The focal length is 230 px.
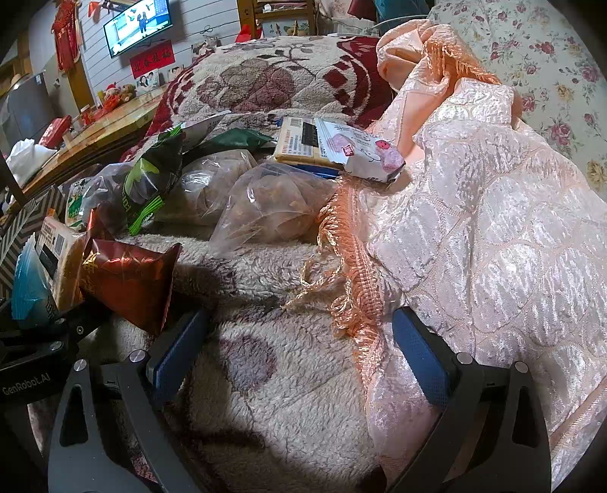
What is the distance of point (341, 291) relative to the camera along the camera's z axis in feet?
0.344

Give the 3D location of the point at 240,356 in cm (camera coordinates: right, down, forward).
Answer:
(-2.7, 4.8, 9.3)

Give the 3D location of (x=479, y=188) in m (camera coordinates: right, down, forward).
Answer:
(0.087, -0.029, 0.087)

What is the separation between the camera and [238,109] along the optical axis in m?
0.322

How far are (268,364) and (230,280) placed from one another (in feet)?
0.136

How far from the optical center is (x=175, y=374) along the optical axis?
69mm

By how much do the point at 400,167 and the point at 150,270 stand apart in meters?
0.169

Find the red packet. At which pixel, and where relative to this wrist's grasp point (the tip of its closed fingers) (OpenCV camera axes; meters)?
(129, 281), offset (-0.076, -0.022, -0.048)

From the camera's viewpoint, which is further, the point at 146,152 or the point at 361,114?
the point at 361,114

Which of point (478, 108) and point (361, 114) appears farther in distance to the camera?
point (361, 114)

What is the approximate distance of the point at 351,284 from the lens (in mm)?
101

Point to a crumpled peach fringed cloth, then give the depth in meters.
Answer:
[493,247], 0.076 meters

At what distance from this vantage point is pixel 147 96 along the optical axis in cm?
72.4

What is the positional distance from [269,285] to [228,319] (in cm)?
2.7

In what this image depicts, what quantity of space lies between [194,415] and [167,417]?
1.4 cm

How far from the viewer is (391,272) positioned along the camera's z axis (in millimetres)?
101

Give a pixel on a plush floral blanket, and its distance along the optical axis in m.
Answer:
(288, 379), 0.087 m

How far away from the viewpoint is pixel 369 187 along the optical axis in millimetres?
162

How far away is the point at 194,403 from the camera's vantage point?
0.248 feet

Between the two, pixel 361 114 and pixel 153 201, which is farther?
pixel 361 114
